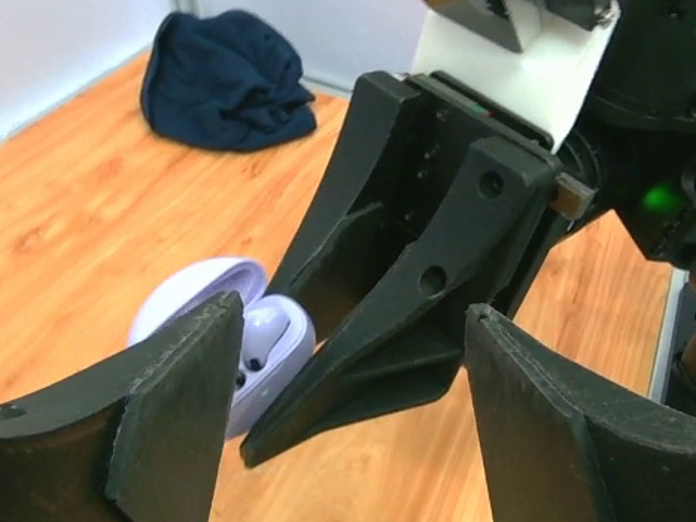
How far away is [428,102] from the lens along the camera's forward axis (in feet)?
0.600

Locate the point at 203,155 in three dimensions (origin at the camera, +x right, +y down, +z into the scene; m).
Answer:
(-0.161, -0.117, 0.645)

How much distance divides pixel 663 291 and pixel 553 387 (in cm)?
50.2

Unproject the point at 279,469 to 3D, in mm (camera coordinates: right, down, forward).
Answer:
(-48, 145, 412)

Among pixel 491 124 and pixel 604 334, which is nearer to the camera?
pixel 491 124

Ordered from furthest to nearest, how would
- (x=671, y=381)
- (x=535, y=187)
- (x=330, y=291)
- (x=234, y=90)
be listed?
(x=234, y=90)
(x=671, y=381)
(x=330, y=291)
(x=535, y=187)

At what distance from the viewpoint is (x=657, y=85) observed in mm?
206

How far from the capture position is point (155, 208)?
23.19 inches

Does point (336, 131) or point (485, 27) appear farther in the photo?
point (336, 131)

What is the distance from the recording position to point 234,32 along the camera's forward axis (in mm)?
655

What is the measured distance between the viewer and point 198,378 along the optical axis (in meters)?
0.113

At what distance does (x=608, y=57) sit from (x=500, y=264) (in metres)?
0.093

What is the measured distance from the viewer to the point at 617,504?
0.205ft

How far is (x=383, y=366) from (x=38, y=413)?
13.1cm

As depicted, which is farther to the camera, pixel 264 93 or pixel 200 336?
pixel 264 93

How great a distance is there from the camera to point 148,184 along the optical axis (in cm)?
61.2

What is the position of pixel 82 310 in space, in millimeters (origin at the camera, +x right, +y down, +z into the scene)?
(-228, 43, 501)

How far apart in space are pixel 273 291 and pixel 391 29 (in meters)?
0.626

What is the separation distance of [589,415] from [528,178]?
9.1 cm

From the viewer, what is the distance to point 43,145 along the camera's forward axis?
0.656 m

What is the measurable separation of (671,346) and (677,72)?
1.121 feet

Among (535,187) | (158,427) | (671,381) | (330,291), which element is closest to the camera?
(158,427)

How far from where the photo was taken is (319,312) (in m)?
0.208
